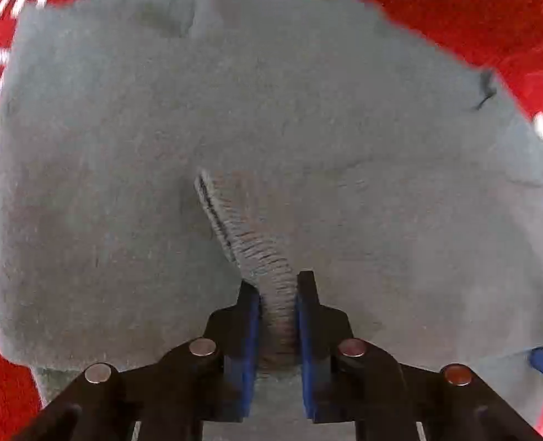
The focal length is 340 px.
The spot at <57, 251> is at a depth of 120 mm.
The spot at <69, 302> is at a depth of 118 mm.
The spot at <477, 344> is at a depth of 183 mm.
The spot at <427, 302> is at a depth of 174 mm.
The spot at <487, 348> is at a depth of 186 mm.
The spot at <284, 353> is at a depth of 114 mm.
